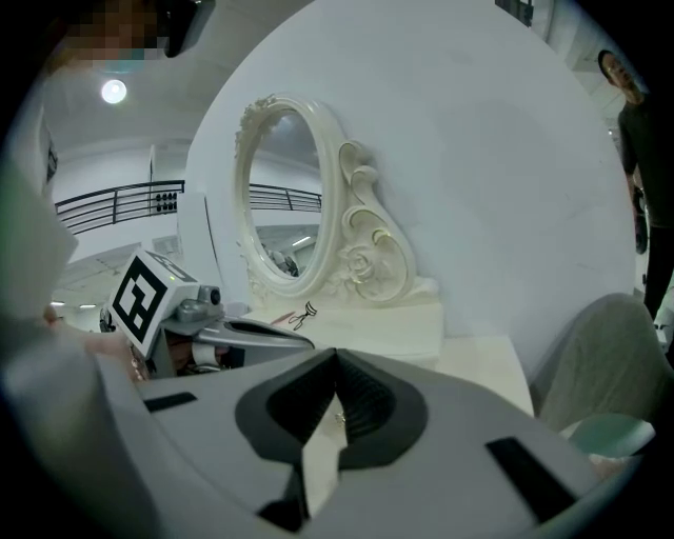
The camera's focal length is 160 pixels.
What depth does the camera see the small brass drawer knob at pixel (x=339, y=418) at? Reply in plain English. The image puts the small brass drawer knob at pixel (x=339, y=418) at a depth of 15.5cm.
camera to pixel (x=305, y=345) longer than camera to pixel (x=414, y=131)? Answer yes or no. no
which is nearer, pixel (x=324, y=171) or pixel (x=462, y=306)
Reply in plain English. Comparing pixel (x=324, y=171) and pixel (x=462, y=306), the smaller distance from the camera belongs to pixel (x=462, y=306).
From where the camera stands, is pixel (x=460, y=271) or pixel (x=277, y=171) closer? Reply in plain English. Between pixel (x=460, y=271) and pixel (x=277, y=171), the one that comes first in depth is pixel (x=460, y=271).
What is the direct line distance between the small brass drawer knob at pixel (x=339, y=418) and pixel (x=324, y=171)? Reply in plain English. Measured point to point, the small brass drawer knob at pixel (x=339, y=418) and pixel (x=324, y=171) are 41.0cm apart.
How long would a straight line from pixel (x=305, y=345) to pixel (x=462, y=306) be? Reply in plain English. The real-world distance between pixel (x=305, y=345) and pixel (x=462, y=306) is approximately 28.1cm.
